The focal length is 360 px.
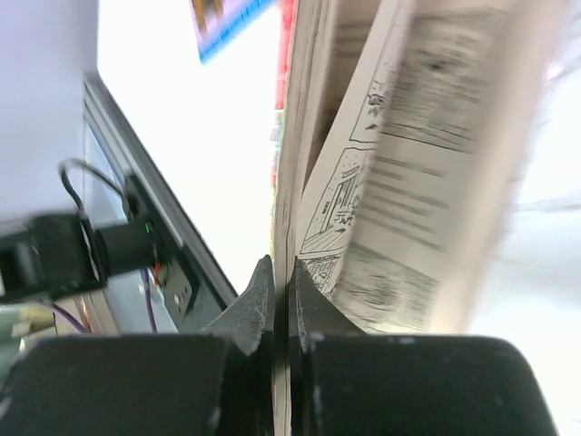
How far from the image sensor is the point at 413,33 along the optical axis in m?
0.158

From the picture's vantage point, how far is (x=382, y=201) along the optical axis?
18.8 cm

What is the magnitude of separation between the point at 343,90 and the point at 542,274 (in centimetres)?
12.5

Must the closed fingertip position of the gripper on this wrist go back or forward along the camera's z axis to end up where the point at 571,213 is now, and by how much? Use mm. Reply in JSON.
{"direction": "back", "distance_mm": 21}

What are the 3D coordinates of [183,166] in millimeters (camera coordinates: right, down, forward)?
(-104, -52, 352)

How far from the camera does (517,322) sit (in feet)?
0.487

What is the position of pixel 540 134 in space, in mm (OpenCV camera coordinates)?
(93, -31, 130)

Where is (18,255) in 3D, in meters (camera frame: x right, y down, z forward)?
(-0.244, 0.033, 0.317)

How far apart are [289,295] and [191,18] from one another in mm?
279

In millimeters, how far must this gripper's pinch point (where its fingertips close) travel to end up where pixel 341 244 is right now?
45

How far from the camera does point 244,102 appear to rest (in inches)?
10.24

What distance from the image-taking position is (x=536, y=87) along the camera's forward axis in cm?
12.8

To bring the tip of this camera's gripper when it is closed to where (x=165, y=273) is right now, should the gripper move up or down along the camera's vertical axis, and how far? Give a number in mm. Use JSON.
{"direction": "down", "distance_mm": 43}

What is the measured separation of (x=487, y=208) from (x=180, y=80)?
0.283m

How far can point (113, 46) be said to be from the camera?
0.434 meters

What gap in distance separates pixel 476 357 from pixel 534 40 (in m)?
0.140

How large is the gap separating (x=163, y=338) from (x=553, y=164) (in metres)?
0.148

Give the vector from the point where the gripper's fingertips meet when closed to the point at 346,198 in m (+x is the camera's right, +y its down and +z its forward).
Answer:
(0.029, -0.030, 0.019)

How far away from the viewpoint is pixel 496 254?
0.491ft

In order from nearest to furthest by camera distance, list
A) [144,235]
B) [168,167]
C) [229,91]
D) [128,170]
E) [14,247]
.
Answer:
[229,91] < [14,247] < [168,167] < [144,235] < [128,170]

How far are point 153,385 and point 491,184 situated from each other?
152 millimetres

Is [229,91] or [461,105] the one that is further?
[229,91]

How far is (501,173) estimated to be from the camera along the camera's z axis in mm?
143

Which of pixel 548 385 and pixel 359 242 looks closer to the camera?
pixel 548 385

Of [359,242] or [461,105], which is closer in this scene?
[461,105]

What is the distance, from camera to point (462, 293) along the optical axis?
0.539ft

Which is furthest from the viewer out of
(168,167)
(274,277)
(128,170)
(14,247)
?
(128,170)
